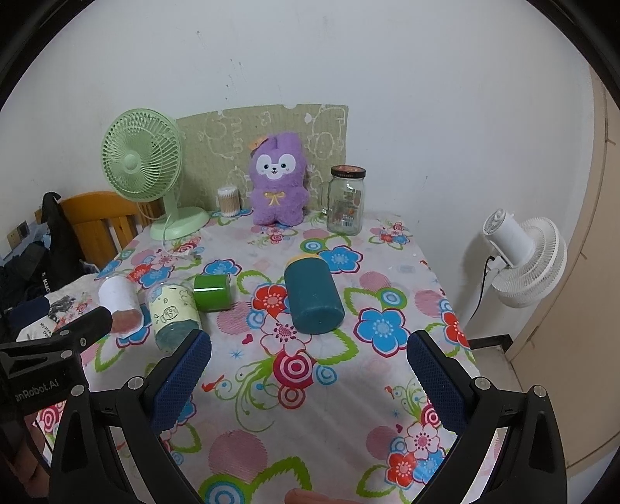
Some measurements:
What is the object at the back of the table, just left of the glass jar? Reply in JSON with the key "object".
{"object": "purple plush toy"}

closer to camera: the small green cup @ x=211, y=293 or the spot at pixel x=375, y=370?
spot at pixel x=375, y=370

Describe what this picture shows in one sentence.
A robot gripper faces a table with a floral tablecloth holding several cups, a green fan, a purple plush toy and a glass jar, with a white fan off to the right.

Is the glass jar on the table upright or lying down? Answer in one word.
Upright

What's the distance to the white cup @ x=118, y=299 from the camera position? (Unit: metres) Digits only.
0.254

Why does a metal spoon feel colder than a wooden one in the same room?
Metal conducts heat away from your hand faster than wood does.

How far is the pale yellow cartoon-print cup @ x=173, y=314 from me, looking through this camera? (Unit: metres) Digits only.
0.240

